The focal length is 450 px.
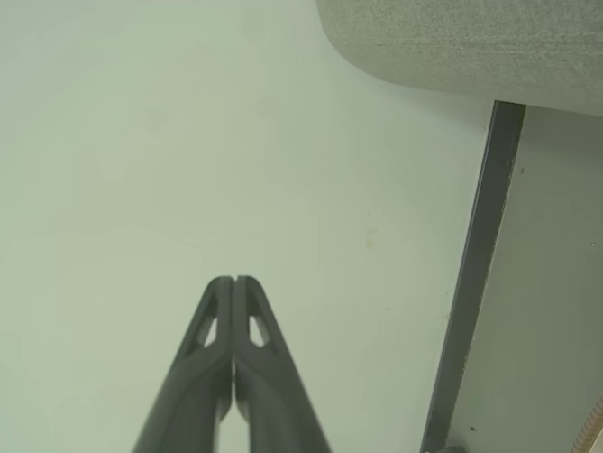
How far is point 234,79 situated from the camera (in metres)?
0.542

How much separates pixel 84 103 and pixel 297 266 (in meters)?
0.353

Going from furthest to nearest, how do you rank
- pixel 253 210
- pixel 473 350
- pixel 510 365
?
pixel 473 350
pixel 510 365
pixel 253 210

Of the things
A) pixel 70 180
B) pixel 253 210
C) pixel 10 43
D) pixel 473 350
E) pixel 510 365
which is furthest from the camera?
pixel 473 350

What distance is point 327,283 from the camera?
68.1 centimetres

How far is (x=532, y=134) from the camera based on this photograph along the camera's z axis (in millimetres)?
647

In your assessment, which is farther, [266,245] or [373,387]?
[373,387]

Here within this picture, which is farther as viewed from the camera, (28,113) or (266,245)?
(266,245)

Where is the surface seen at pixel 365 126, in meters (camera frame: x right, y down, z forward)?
(0.082, -0.128, 0.605)

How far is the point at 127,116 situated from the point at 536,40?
1.463ft

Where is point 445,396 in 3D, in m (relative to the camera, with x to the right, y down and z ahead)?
(0.270, 0.318, 0.826)

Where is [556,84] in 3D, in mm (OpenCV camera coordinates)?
(120, -66, 228)

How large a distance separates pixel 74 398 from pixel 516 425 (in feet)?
2.287

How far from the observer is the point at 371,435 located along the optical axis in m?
0.827

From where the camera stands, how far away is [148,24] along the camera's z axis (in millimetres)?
498

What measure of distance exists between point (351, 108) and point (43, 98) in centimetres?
36.9

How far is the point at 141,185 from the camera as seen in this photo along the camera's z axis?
558 millimetres

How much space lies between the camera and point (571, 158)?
59.0 centimetres

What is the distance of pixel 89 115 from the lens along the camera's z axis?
1.690 ft

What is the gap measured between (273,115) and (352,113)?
0.103 m

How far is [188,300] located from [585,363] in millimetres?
530

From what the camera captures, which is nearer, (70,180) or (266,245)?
(70,180)

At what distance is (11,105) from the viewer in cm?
48.9
